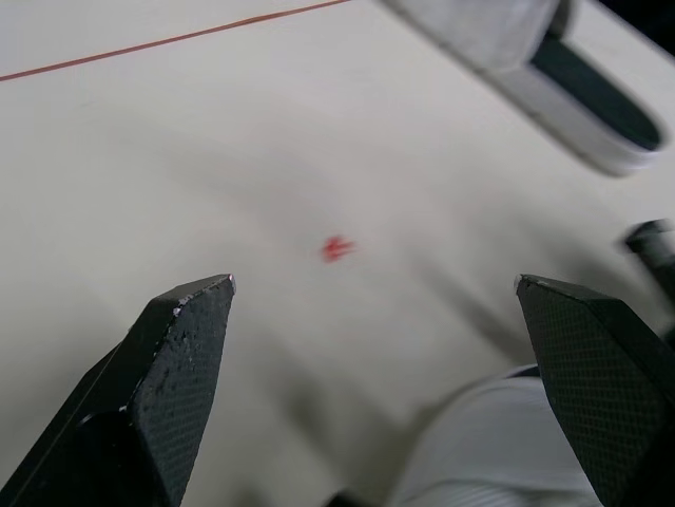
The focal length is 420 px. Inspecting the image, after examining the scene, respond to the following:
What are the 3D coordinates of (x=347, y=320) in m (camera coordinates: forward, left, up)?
(0.155, -0.003, -0.025)

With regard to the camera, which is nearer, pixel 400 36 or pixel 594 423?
pixel 594 423

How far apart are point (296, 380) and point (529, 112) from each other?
0.265 m

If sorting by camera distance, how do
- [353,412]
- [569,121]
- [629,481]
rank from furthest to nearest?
[569,121], [353,412], [629,481]

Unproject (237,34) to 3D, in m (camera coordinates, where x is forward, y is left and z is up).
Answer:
(0.219, 0.054, 0.117)

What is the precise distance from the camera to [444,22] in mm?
298

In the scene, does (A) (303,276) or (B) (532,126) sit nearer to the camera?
(A) (303,276)

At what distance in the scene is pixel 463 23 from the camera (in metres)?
0.292

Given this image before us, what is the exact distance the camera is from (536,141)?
285 millimetres

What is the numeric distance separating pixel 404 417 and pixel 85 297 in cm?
10.8

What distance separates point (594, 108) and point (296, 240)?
24.0cm

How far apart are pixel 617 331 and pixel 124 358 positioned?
80 mm

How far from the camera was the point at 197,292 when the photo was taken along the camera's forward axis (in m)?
0.080

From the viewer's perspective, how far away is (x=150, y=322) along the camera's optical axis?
6.9 centimetres

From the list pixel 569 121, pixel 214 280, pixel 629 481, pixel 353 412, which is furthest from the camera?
pixel 569 121

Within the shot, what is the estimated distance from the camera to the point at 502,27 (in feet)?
0.921

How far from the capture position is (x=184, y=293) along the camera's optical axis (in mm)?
80

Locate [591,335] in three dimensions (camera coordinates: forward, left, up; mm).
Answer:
(73, -45, -15)

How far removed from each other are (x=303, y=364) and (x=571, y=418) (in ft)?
0.273

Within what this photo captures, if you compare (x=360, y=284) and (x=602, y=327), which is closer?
(x=602, y=327)

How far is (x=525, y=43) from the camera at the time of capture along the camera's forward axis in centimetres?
27.8

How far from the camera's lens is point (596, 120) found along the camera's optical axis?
0.911 feet

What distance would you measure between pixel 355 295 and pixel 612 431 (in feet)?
0.342
